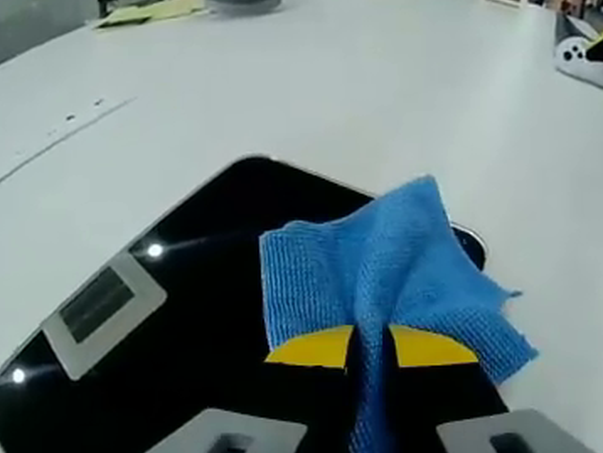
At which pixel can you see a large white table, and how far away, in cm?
(511,113), 27.7 cm

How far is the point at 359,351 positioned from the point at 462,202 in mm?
125

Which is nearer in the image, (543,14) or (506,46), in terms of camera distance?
(506,46)

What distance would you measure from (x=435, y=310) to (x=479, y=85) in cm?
30.8

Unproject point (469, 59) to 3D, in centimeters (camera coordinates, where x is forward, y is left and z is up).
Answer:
(38.7, -21.4, 21.3)

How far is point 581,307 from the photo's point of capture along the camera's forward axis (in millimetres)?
135

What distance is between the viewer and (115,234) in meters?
0.185

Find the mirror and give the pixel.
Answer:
(174, 315)

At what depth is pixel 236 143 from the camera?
0.246 metres

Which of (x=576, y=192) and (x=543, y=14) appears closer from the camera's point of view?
(x=576, y=192)

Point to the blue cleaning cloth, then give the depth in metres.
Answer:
(384,290), 0.126 metres

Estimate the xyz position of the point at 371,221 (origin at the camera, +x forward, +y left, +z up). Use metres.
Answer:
(0.144, -0.028, 0.002)

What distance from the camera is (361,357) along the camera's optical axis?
0.111 meters

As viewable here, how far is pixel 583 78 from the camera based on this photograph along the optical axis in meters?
0.361

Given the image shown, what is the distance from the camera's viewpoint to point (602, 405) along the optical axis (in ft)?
0.321

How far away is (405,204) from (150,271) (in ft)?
0.397

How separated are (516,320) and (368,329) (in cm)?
7.6

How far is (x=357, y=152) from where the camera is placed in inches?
9.25

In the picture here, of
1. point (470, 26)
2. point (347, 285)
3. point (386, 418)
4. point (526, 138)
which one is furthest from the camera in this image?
point (470, 26)

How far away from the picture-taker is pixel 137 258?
0.166m
